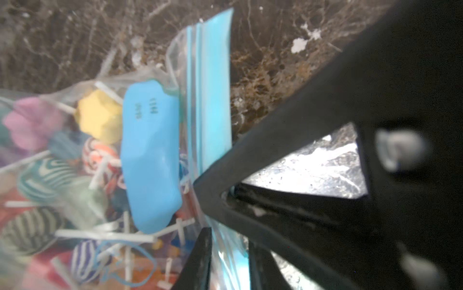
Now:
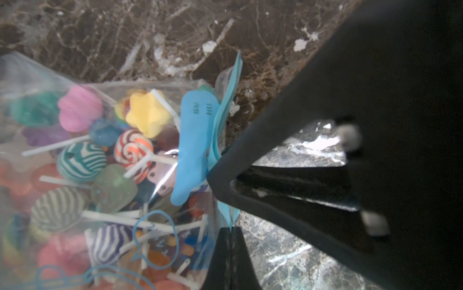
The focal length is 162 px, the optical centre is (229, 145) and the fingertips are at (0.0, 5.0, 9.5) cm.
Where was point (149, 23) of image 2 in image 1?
[125, 24]
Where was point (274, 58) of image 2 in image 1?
[268, 61]
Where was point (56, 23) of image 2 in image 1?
[22, 26]
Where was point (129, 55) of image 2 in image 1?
[105, 62]
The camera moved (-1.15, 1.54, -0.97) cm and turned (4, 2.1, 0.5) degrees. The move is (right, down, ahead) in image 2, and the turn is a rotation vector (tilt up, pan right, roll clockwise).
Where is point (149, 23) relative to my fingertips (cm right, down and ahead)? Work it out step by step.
Match in image 1: (125, 24)
Lens distortion: small
Without the rotation = (125, 24) rotated by (-4, -2.1, -0.5) degrees = (121, 39)
Parallax in x = 121 - 149 = -28 px
Pixels from centre = 121 - 229 = -108 px
Depth = (focal length × move right - pixels from centre × move ahead) / parallax = (162 × (-1.15) - (-108) × (-0.97)) / (-28) = (-186.3 - 104.76) / (-28) = -291.06 / (-28) = 10.4 cm
Right of the camera ≈ -5.1 cm
Down from the camera ≈ -7.3 cm
Offset = (right, down, depth) - fingertips = (-5.1, -7.3, 10.4) - (0.0, 5.0, 9.5) = (-5.1, -12.3, 0.9) cm
Would the fingertips close on that exact spot? no
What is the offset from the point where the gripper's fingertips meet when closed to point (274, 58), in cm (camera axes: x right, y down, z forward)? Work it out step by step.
Match in image 1: (268, 61)
Lens distortion: small
Without the rotation = (268, 61) rotated by (-4, -2.1, -0.5) degrees = (260, 75)
Parallax in y = 75 - 58 = 17 px
Pixels from centre = 75 - 145 = -70 px
Depth = (focal length × move down - pixels from centre × move ahead) / parallax = (162 × 1.54 - (-70) × (-0.97)) / 17 = (249.48 - 67.9) / 17 = 181.58 / 17 = 10.7 cm
Right of the camera ≈ 3.0 cm
Down from the camera ≈ -5.3 cm
Offset = (right, down, depth) - fingertips = (3.0, -5.3, 10.7) - (0.0, 5.0, 9.5) = (3.0, -10.3, 1.2) cm
Would the fingertips close on that exact spot? no
